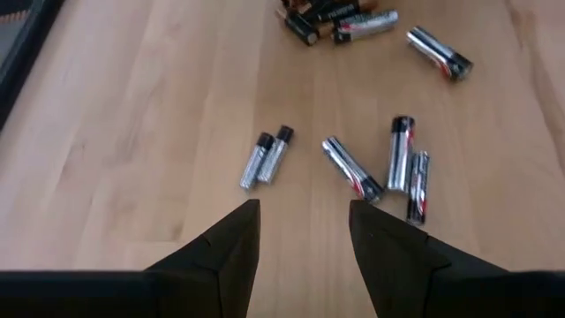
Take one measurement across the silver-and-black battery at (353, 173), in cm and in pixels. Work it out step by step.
True size ≈ 5.0 cm
Edge pixels: (323, 142), (377, 199)
Apparent size = sqrt((377 - 323)^2 + (199 - 142)^2) = 79 px
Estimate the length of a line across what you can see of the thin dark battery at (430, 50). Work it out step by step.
True size ≈ 5.1 cm
Edge pixels: (407, 34), (466, 75)
Apparent size = sqrt((466 - 407)^2 + (75 - 34)^2) = 72 px
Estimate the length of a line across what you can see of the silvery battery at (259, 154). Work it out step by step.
True size ≈ 4.2 cm
Edge pixels: (244, 188), (268, 134)
Apparent size = sqrt((268 - 244)^2 + (188 - 134)^2) = 59 px
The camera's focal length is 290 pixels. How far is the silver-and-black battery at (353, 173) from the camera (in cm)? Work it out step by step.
Distance from the camera = focal length * true size / apparent size = 290 * 5.0 / 79 = 18.4 cm
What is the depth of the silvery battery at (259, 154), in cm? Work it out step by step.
Distance from the camera = focal length * true size / apparent size = 290 * 4.2 / 59 = 20.6 cm
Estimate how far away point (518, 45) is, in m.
0.19
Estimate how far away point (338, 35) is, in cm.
22.1
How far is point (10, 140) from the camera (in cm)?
30.4
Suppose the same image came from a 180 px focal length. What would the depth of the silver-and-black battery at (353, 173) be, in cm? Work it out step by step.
Distance from the camera = focal length * true size / apparent size = 180 * 5.0 / 79 = 11.4 cm
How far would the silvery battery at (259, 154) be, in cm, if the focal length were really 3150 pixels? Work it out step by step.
Distance from the camera = focal length * true size / apparent size = 3150 * 4.2 / 59 = 224.2 cm
